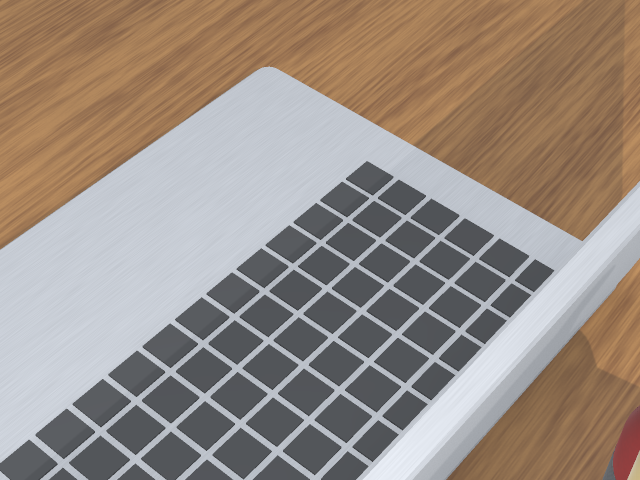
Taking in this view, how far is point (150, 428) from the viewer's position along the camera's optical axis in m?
0.457

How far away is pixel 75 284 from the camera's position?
50.7 cm

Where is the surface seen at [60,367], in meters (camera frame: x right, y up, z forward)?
(-0.104, -0.051, 0.476)

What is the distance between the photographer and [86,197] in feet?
1.780

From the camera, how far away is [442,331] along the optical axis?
495 mm

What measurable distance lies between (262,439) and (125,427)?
0.174ft

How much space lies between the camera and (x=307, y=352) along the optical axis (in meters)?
0.485

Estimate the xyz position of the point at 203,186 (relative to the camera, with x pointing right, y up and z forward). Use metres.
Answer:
(-0.054, 0.025, 0.550)

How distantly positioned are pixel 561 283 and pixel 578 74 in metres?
0.391

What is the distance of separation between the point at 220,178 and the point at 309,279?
0.244 ft

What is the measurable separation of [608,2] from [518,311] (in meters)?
0.465

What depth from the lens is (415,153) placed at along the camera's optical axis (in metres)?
0.572

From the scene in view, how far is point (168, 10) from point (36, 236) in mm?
191

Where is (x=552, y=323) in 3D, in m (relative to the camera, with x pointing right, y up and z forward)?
(0.052, -0.019, 0.262)

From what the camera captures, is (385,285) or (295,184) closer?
(385,285)

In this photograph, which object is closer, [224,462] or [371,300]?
[224,462]

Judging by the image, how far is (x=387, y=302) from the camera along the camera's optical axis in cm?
50.5

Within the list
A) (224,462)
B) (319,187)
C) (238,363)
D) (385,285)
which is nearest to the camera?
(224,462)

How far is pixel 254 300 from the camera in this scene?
504 mm

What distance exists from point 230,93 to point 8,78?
0.391ft

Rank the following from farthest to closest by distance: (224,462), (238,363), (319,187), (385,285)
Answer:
(319,187) > (385,285) > (238,363) > (224,462)

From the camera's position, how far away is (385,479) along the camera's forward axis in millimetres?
232
